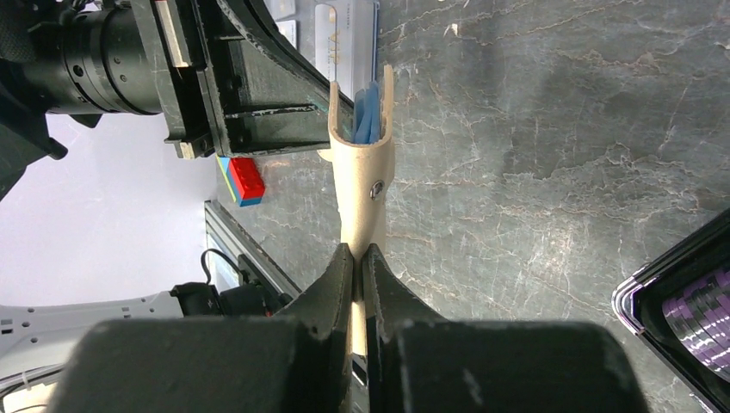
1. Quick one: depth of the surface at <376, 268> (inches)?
4.4
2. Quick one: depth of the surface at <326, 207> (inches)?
16.4
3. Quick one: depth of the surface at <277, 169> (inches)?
19.7
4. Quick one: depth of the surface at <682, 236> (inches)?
6.8
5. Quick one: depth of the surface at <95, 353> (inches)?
1.2
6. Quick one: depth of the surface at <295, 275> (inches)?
20.2
